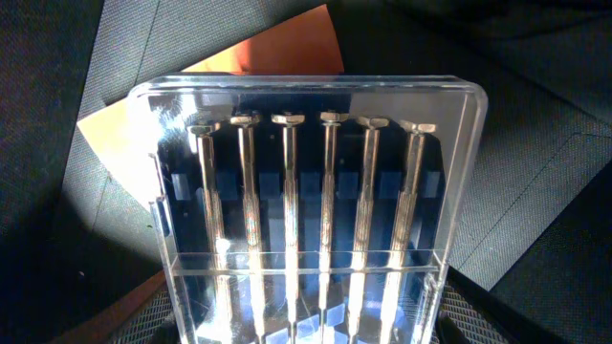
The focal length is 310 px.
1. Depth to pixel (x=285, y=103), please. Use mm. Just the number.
65
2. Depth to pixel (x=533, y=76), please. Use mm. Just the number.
107
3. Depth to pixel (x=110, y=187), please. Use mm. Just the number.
134
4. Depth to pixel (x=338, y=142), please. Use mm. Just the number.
67
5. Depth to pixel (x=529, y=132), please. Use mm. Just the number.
115
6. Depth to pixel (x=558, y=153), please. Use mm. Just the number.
116
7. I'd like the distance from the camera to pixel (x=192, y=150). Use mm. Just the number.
67
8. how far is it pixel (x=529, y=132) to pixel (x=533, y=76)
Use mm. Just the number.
21
